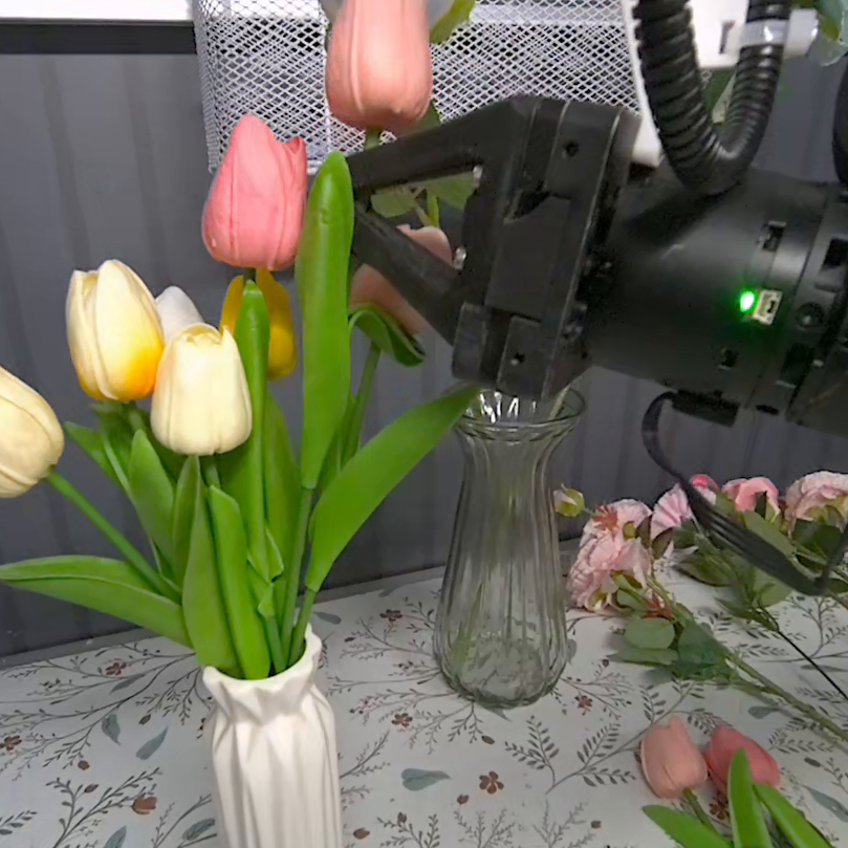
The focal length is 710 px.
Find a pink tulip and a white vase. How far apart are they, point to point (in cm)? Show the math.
Pink tulip: at (377, 45), depth ≈ 21.6 cm
White vase: at (276, 818), depth ≈ 30.4 cm
Gap in the image plane ≈ 26.5 cm
Depth gap = 30.4 - 21.6 = 8.8 cm
Straight-line distance = √(gap in the image plane² + depth gap²) = √(26.5² + 8.8²) = 27.9 cm
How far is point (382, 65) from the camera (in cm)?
21.7
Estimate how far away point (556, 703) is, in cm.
53.0
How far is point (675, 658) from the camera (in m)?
0.547
